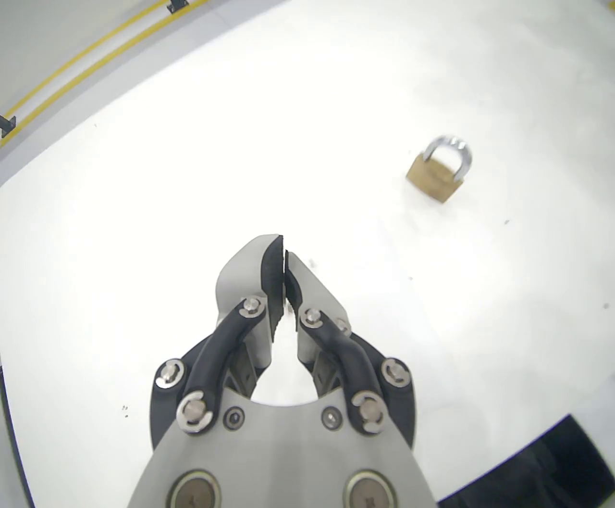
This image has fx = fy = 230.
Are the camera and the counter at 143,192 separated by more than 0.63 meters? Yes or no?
No.
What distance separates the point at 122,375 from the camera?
~0.22 meters.
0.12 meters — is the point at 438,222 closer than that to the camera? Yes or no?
No.
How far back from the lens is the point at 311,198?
~0.24 meters.
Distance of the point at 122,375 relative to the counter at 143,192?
~0.21 meters.
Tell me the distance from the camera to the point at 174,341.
~0.22 meters.
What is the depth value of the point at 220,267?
~0.23 meters.
